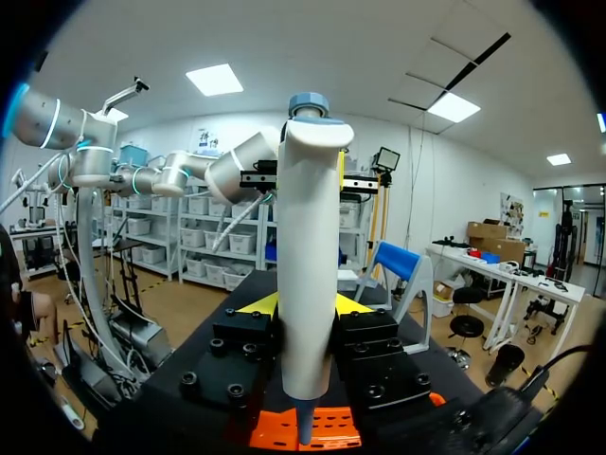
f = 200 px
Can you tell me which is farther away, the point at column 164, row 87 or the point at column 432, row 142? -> point at column 432, row 142
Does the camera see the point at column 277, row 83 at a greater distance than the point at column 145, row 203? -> no
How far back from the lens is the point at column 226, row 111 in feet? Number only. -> 8.8
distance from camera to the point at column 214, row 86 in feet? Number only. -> 6.3
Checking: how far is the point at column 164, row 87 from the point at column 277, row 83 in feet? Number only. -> 5.2
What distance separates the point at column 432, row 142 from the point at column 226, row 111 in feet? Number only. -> 11.2
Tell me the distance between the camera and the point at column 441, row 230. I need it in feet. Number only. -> 8.9
